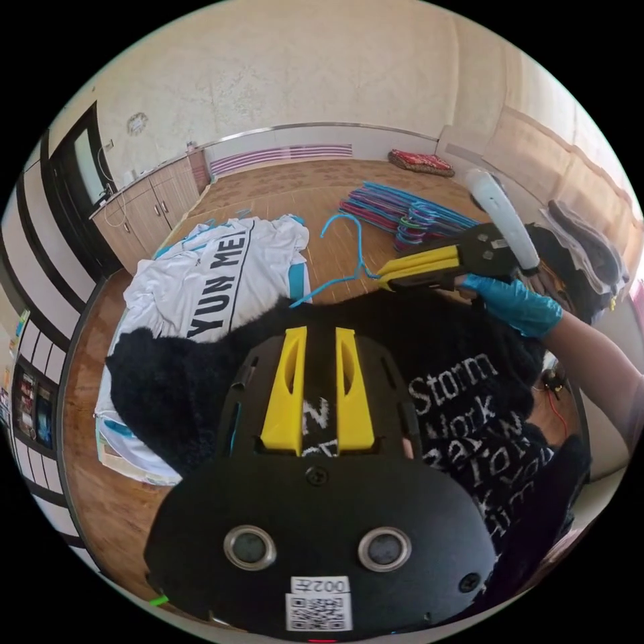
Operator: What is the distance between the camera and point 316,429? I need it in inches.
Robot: 7.9 in
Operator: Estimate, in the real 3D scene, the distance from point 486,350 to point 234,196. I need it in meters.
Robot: 1.226 m
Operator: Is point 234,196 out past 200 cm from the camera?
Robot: no
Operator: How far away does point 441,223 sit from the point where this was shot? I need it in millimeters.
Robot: 421 mm
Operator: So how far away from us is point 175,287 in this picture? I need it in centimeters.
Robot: 40.4 cm
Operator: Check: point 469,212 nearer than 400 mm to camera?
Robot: no
